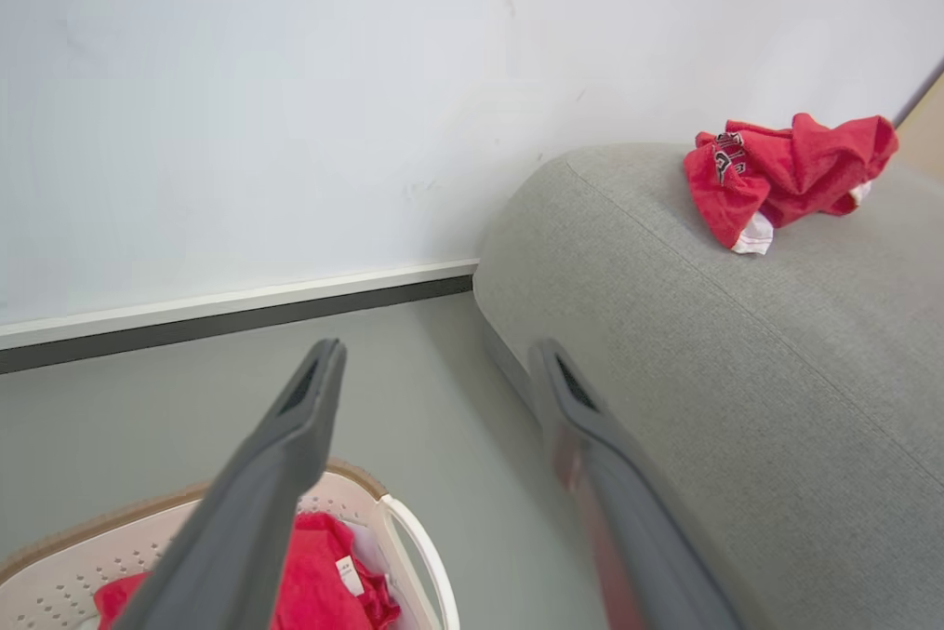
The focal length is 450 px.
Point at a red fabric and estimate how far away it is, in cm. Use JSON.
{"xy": [781, 172], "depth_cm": 37.8}
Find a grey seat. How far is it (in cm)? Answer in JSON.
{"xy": [802, 370], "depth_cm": 33.7}
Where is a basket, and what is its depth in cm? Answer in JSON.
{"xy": [33, 596], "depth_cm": 29.1}
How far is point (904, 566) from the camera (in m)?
0.28
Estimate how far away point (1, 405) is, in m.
0.49
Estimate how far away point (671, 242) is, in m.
0.42
